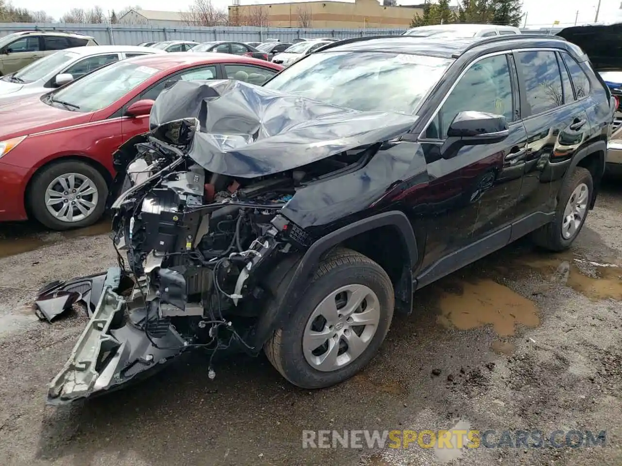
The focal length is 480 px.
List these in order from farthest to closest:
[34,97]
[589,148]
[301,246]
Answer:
[34,97]
[589,148]
[301,246]

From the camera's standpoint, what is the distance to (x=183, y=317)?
2566mm

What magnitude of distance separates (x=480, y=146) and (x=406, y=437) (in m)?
1.87

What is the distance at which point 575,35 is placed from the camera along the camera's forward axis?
6.25 metres

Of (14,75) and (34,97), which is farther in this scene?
(14,75)

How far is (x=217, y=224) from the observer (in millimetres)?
2492

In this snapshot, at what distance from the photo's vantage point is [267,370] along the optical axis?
2.96 meters

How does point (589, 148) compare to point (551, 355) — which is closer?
point (551, 355)

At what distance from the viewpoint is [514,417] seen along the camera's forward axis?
2658 millimetres

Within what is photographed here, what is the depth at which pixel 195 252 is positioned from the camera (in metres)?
2.45

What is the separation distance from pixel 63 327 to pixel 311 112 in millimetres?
2260

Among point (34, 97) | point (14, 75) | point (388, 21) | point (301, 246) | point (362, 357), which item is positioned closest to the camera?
point (301, 246)

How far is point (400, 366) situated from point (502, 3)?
3125 cm

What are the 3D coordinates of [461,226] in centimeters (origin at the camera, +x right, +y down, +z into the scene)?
(102, -4, 323)

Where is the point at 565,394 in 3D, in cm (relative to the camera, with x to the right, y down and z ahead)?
(151, 96, 284)

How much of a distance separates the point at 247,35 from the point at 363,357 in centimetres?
3327

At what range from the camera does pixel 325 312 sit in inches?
103

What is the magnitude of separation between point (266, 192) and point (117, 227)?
1.18 m

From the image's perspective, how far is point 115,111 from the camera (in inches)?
199

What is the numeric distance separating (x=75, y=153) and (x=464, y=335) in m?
4.02

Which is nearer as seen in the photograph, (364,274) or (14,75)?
(364,274)

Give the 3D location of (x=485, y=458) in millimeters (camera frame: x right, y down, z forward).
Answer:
(878, 1137, 2406)

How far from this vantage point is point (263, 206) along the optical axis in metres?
2.41
